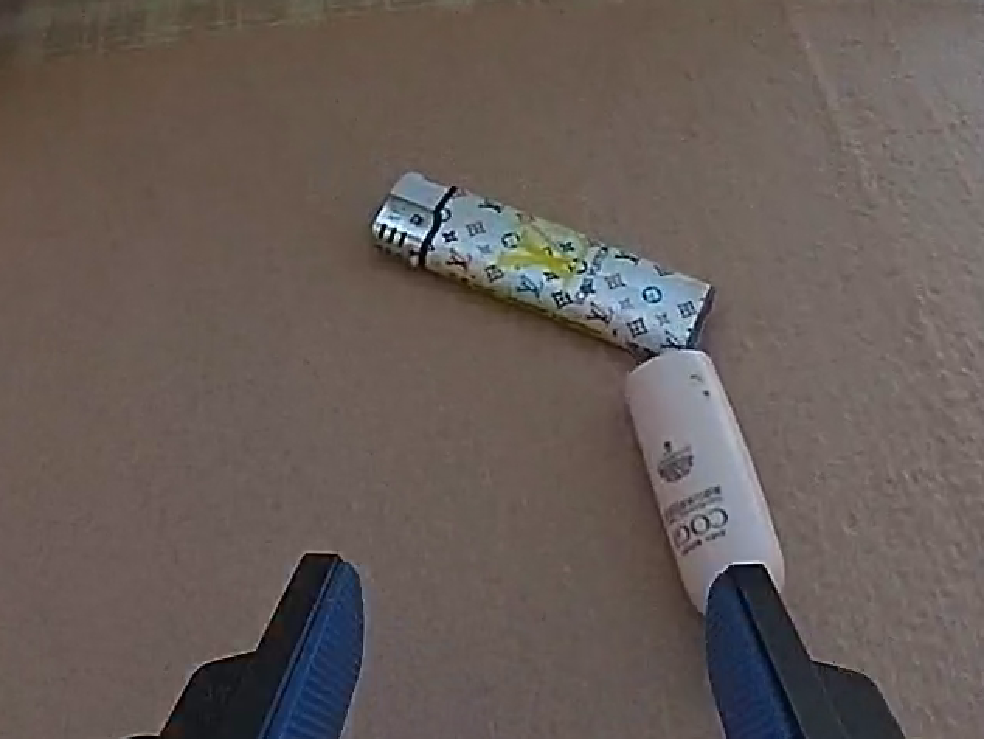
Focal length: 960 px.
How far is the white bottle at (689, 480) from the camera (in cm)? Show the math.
True span ~ 2.0 cm
Edges: (654, 491), (752, 461)
Apparent span = sqrt((752 - 654)**2 + (491 - 461)**2) = 102 px
Depth = focal length * true span / apparent span = 960 * 2.0 / 102 = 18.8 cm
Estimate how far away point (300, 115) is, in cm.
25.8
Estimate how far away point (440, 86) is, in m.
0.265
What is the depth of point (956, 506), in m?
0.199
